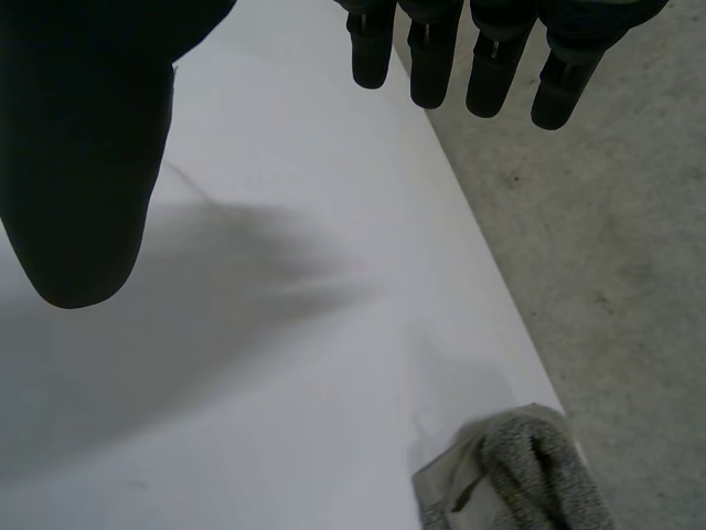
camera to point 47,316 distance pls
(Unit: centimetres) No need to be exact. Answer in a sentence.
Measured from the camera, point 47,316 is 15 centimeters away.
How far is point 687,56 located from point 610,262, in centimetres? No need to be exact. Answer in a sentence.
Point 610,262 lies at a distance from point 687,56 of about 26 centimeters.
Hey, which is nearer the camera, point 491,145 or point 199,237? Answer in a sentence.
In the depth comparison of point 491,145 and point 199,237, the closer one is point 199,237.
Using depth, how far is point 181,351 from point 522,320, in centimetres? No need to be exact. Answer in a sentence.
Going straight from point 181,351 to point 522,320 covers 55 centimeters.
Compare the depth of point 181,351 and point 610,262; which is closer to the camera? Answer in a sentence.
Between point 181,351 and point 610,262, the one that comes first in depth is point 181,351.
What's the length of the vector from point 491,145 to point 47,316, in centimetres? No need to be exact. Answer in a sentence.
Point 491,145 and point 47,316 sit about 61 centimeters from each other.
